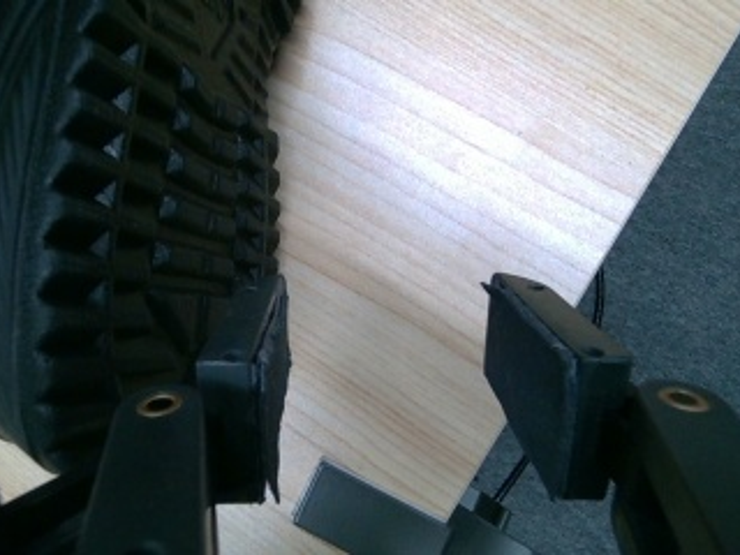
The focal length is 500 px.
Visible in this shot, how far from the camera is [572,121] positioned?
0.573 feet

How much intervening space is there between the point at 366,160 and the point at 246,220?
0.053m

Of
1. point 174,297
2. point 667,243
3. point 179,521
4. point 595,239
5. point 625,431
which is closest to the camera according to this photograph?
point 179,521

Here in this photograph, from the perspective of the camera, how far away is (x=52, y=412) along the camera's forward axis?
84mm

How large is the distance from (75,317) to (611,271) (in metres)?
0.835

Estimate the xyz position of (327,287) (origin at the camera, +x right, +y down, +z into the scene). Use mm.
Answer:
(-14, 3, 166)

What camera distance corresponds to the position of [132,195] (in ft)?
0.320

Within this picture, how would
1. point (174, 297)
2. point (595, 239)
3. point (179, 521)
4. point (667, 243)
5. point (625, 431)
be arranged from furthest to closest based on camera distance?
point (667, 243)
point (595, 239)
point (174, 297)
point (625, 431)
point (179, 521)

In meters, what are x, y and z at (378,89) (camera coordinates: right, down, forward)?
(0.003, -0.067, 0.178)

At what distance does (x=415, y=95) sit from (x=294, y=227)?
63 millimetres

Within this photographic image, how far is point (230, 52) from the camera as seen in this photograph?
133mm

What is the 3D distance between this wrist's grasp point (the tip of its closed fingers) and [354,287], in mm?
54

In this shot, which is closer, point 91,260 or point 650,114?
point 91,260

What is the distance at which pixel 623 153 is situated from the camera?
0.172 meters

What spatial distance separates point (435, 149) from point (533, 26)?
5.8 cm

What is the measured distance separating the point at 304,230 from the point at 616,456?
119 millimetres

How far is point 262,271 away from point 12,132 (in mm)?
76

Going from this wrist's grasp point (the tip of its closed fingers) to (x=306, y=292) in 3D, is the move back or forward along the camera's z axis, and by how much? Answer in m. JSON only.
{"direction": "forward", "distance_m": 0.053}

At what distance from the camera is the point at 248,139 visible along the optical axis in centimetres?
14.2

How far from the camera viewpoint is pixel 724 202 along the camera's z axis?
32.01 inches

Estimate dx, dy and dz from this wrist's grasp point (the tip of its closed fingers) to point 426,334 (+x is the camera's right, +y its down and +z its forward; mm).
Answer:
(15, 12, 51)

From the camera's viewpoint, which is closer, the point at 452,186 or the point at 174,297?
the point at 174,297

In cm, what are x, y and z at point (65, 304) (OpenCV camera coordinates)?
(-5.2, 0.5, 8.4)

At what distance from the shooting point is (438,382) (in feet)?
0.527

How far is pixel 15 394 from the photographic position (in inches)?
3.31

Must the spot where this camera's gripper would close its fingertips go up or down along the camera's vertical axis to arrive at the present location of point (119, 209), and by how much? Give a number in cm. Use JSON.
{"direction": "up", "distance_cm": 1.9}
